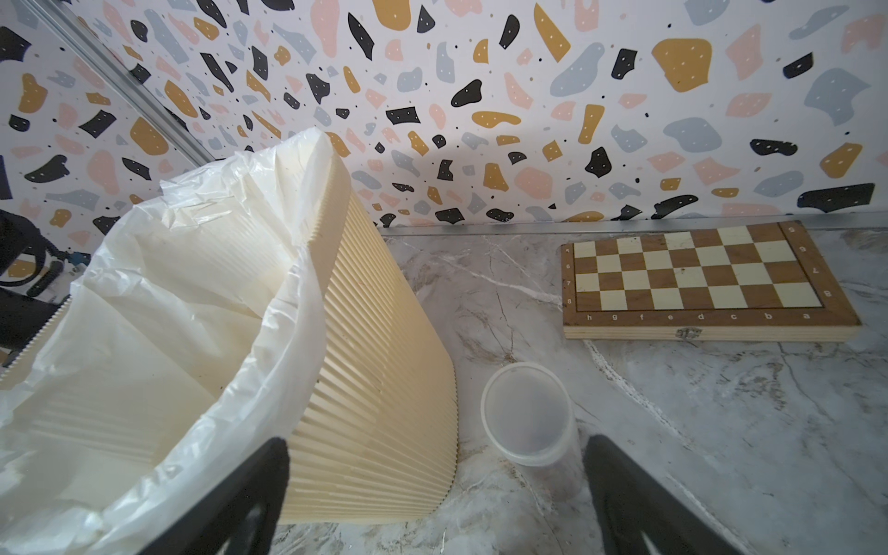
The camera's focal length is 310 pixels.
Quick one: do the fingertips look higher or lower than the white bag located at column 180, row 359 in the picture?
lower

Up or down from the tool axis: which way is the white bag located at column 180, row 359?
down

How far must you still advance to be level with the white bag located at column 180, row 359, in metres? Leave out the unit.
0.162

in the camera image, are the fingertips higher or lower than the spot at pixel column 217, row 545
higher

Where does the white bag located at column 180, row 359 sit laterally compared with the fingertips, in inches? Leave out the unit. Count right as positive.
-9.5

